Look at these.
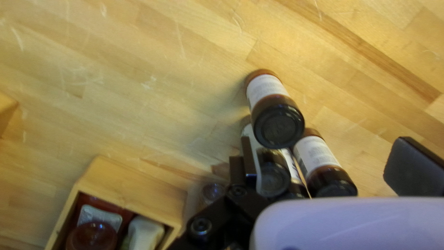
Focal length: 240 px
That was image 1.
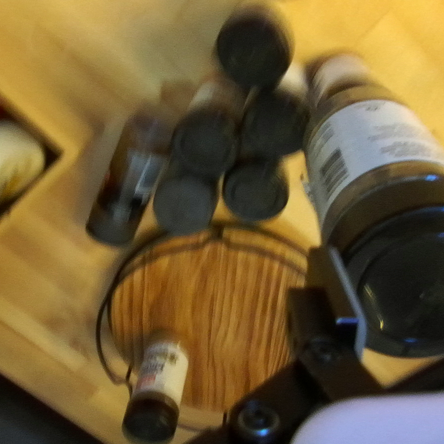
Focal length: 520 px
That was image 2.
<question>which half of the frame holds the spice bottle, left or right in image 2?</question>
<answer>left</answer>
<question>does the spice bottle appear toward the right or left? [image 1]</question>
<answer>right</answer>
